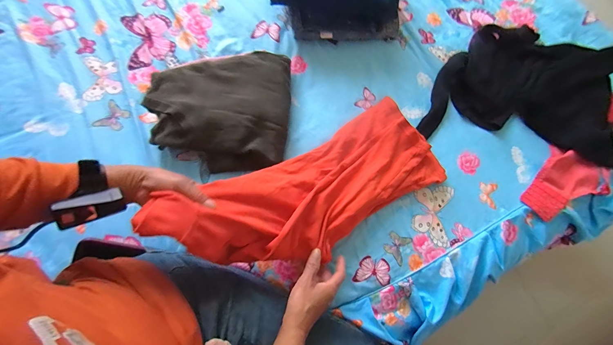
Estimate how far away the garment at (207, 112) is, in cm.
56.7
